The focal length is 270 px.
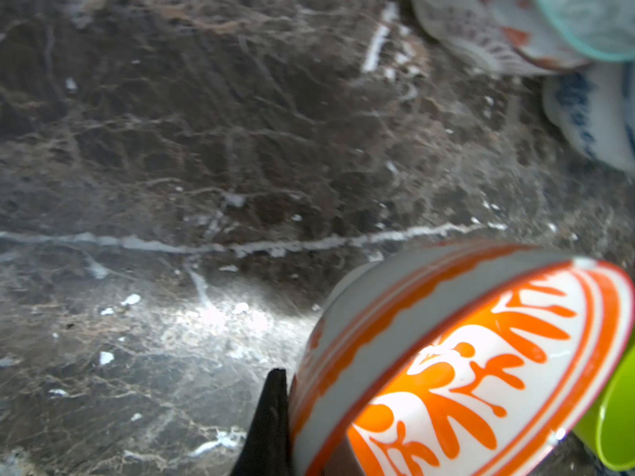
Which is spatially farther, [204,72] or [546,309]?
[204,72]

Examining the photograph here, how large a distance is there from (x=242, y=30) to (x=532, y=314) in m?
0.159

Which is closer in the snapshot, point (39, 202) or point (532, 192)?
point (39, 202)

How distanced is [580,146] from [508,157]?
35mm

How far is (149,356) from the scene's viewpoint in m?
0.134

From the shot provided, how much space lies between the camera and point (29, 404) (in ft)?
0.387

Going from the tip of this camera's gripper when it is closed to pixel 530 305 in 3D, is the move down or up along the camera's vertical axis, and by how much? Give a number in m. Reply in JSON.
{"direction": "up", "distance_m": 0.027}

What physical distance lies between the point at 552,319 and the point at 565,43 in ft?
0.281

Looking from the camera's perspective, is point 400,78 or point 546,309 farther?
point 400,78

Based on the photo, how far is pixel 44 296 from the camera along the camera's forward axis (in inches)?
4.43

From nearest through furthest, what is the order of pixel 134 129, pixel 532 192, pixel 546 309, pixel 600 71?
pixel 546 309 → pixel 134 129 → pixel 600 71 → pixel 532 192

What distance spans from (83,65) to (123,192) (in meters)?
0.051

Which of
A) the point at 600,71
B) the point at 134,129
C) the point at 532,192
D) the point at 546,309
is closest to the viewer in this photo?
the point at 546,309

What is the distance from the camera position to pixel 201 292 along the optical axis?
5.39 inches

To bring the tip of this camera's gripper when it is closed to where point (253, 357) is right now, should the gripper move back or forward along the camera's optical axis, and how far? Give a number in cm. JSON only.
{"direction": "forward", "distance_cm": 5.7}

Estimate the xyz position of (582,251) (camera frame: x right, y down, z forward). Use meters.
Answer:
(0.223, 0.010, 0.245)

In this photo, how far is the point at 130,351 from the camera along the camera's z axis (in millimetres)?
130

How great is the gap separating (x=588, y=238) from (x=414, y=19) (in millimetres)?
229

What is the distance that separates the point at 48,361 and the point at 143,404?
0.049m

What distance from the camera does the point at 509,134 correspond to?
0.191 m

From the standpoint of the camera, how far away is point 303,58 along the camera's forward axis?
0.133 meters

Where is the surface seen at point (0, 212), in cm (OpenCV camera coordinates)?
(-13.3, -1.0, 10.1)

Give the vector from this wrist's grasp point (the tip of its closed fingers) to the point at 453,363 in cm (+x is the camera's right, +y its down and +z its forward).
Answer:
(6.1, -0.1, 1.6)

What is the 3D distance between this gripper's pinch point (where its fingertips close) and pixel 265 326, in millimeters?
61

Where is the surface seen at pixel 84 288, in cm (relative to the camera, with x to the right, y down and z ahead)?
(-10.9, 2.2, 11.8)

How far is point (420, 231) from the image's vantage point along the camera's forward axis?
18.0cm

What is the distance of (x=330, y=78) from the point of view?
140 millimetres
